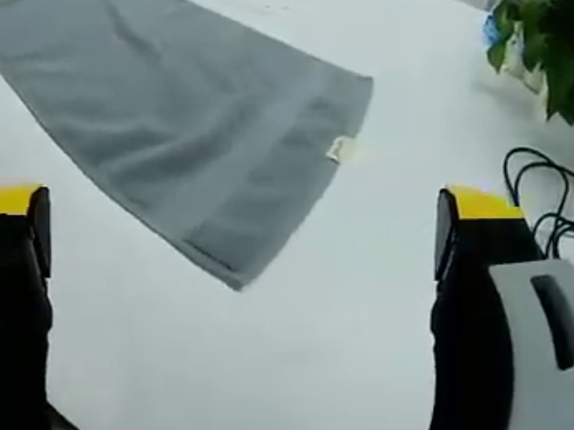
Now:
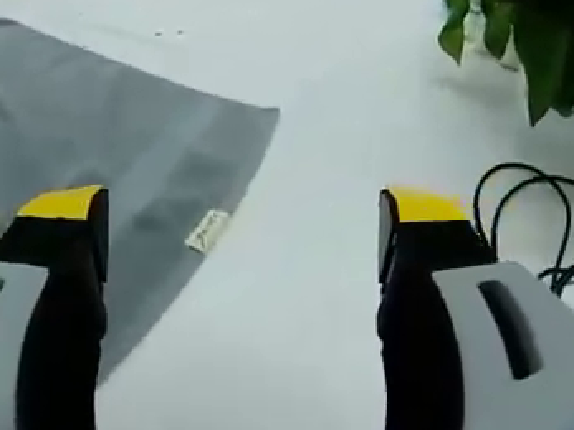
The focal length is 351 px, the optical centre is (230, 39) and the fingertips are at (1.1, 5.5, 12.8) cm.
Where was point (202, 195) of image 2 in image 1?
[331, 126]
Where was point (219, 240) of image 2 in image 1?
[347, 156]
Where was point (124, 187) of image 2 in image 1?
[269, 115]
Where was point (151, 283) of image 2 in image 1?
[305, 180]
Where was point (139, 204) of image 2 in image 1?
[284, 128]
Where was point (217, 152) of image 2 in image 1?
[335, 100]
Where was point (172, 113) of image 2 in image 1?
[295, 68]
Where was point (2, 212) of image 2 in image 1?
[160, 126]
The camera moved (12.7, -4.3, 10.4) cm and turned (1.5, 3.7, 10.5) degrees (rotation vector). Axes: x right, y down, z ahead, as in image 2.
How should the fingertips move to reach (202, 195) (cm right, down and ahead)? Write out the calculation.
In image 1: (331, 126)
Lens distortion: too large to triangulate
Depth ≈ 27.0 cm
Right of the camera ≈ -2.3 cm
Down from the camera ≈ 13.0 cm
From the fingertips = (right, down, depth) − fingertips = (-2.3, 13.0, 27.0) − (1.1, 5.5, 12.8) = (-3.4, 7.5, 14.2) cm
Between the fingers? no
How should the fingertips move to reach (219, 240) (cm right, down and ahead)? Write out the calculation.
In image 1: (347, 156)
Lens distortion: too large to triangulate
Depth ≈ 23.0 cm
Right of the camera ≈ -0.8 cm
Down from the camera ≈ 14.9 cm
From the fingertips = (right, down, depth) − fingertips = (-0.8, 14.9, 23.0) − (1.1, 5.5, 12.8) = (-1.9, 9.4, 10.2) cm
Between the fingers? no
